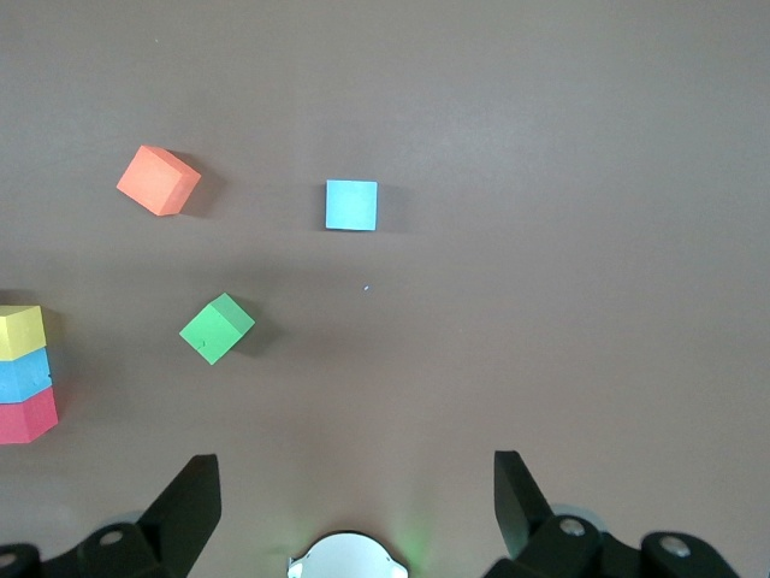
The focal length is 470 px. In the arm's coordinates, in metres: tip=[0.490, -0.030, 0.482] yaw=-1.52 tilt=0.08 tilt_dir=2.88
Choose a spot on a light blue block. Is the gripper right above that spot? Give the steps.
Light blue block: at (351, 199)
Spot straight below the gripper: (385, 266)
Gap right in the image ≈ -0.038 m
Gap up in the image ≈ 0.091 m
Image right, in the arm's axes = (cos(yaw), sin(yaw)) = (cos(-1.52), sin(-1.52)) = (0.051, -0.999)
Image up, in the arm's axes = (-sin(yaw), cos(yaw)) = (0.999, 0.051)
Move = gap right × image right + gap up × image up = -0.038 × (0.051, -0.999) + 0.091 × (0.999, 0.051) = (0.089, 0.043) m
Target = tip + move = (0.490, -0.030) + (0.089, 0.043) = (0.579, 0.013) m
Length of the move = √(0.089² + 0.043²) = 0.099 m
Lined up (within 0.02 m)? 0.099 ≥ 0.02, so no
